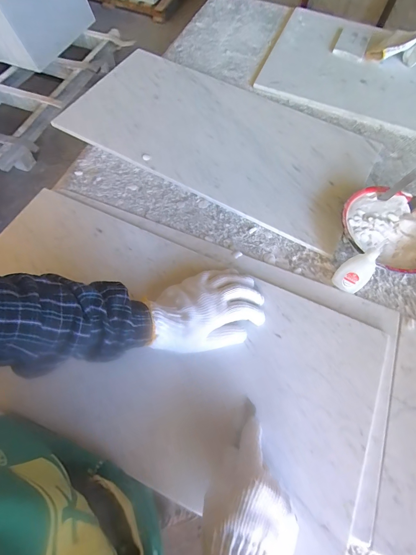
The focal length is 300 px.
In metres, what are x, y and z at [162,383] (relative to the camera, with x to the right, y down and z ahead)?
(-0.061, 0.141, 0.401)

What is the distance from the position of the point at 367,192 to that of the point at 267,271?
22.5 centimetres

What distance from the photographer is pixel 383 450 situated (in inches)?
15.02

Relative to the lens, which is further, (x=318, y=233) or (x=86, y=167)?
(x=86, y=167)

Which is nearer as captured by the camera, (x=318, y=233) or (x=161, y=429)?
(x=161, y=429)

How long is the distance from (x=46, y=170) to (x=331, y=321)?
5.541ft

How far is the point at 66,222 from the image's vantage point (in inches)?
19.79

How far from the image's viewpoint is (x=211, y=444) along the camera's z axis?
36.0cm

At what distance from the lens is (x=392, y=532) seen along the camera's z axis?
0.341 metres

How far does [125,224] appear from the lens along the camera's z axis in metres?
0.508

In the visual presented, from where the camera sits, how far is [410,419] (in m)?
0.398

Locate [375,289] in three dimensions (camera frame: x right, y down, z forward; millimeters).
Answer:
(272, 19, 490)

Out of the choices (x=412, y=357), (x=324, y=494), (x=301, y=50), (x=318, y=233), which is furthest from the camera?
(x=301, y=50)

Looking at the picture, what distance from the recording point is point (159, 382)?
0.401 meters

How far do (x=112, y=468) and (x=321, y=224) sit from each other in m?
0.471

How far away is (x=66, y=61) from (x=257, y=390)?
6.591 feet

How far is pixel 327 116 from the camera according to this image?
25.90 inches

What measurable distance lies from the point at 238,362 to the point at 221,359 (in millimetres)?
24

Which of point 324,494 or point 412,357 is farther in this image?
point 412,357

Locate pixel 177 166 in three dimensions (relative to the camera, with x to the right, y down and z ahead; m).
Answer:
(-0.059, -0.213, 0.579)

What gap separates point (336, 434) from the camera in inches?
14.81

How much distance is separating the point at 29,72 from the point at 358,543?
88.33 inches

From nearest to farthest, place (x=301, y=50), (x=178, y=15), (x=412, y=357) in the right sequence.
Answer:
1. (x=412, y=357)
2. (x=301, y=50)
3. (x=178, y=15)
